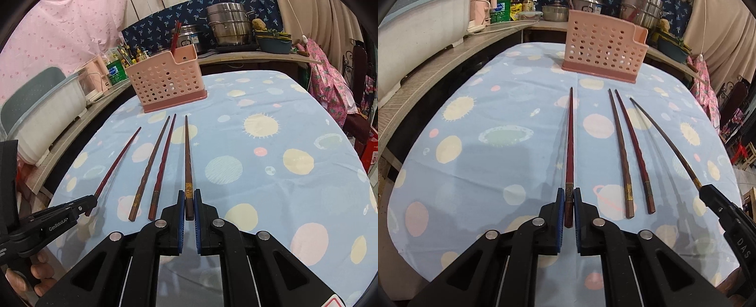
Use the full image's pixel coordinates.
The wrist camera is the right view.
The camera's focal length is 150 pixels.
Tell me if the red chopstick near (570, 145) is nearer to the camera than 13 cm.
No.
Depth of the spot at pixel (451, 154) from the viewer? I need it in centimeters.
16.1
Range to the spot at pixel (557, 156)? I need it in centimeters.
17.9
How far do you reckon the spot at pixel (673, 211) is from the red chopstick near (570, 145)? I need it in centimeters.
15.8
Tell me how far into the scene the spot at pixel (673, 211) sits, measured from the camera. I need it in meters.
0.150
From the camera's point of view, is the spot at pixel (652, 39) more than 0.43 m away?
Yes.
